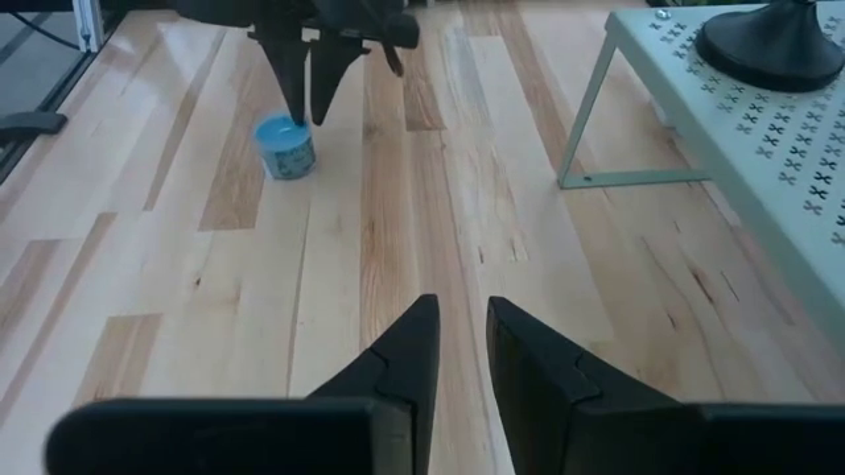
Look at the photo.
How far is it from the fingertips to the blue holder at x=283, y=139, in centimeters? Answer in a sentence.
Right now, the blue holder at x=283, y=139 is 30.1 centimeters from the gripper tips.
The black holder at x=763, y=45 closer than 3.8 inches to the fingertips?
No.
